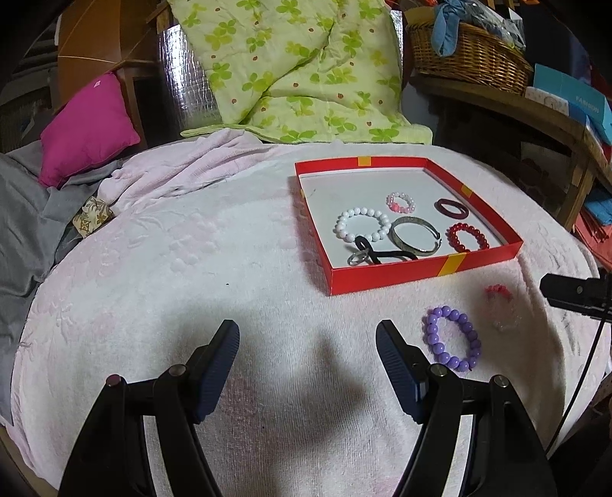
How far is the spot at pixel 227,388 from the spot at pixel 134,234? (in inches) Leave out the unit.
12.5

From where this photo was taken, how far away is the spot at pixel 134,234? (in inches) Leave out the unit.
12.5

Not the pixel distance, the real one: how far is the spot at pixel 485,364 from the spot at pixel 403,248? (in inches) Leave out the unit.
5.7

